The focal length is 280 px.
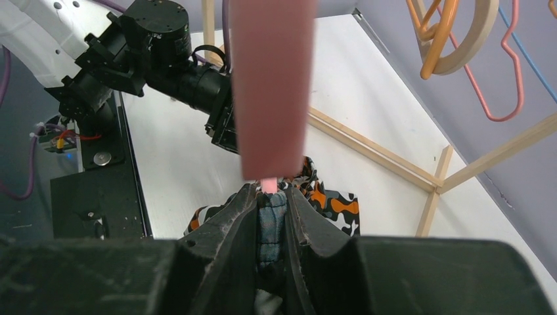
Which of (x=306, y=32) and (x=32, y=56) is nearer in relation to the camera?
(x=306, y=32)

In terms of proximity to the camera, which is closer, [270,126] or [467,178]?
[270,126]

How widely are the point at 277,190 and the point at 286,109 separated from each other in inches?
1.56

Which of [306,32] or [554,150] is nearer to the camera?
[306,32]

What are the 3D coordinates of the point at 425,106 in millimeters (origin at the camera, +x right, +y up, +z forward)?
(395, 132, 747)

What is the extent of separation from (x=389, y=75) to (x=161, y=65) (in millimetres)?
648

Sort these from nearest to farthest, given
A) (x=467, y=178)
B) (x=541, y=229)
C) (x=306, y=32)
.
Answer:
(x=306, y=32)
(x=467, y=178)
(x=541, y=229)

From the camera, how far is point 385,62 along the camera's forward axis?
2.658 ft

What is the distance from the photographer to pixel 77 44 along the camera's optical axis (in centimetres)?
33.4

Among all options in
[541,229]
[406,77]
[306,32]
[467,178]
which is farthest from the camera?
[406,77]

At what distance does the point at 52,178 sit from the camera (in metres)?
0.500

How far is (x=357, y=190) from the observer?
590 mm

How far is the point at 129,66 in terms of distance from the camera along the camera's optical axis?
0.352m

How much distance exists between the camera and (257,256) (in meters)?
0.110

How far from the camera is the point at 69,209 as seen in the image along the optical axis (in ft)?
1.563

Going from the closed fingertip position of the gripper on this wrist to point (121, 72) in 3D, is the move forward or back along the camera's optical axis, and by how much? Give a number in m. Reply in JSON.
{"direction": "forward", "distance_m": 0.201}

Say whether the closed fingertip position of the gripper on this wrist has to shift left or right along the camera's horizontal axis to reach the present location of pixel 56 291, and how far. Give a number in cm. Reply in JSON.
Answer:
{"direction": "left", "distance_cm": 2.1}

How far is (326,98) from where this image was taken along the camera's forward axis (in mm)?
702

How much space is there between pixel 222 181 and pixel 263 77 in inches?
18.91

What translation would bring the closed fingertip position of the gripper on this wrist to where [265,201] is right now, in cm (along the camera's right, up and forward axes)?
(-0.2, 0.0, -3.3)

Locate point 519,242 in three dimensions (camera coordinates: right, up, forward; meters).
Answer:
(0.515, -0.183, 0.593)

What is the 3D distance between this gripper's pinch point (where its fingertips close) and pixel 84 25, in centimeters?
33.9

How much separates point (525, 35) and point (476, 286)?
2.344 ft

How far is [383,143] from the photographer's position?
2.172 ft

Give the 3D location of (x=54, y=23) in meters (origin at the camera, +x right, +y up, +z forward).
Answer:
(-0.256, 0.153, 0.323)

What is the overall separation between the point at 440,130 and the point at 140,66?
0.691 m

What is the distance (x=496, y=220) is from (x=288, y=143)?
2.320 ft
